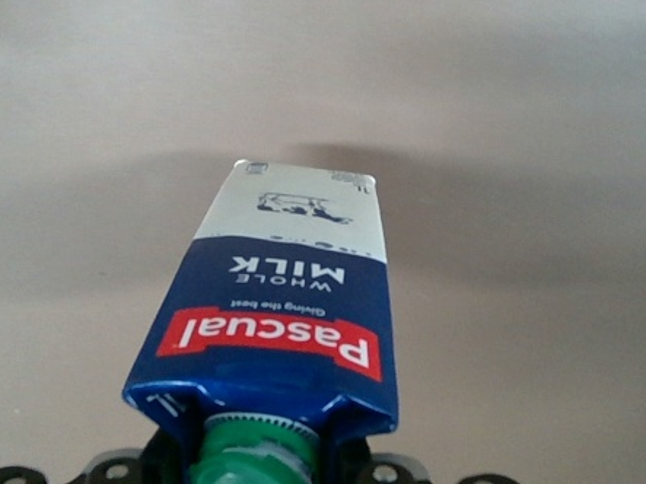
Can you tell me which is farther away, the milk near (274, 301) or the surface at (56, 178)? surface at (56, 178)
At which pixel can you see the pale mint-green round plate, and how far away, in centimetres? pale mint-green round plate not found
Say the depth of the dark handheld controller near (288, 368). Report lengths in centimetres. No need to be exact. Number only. not in this picture
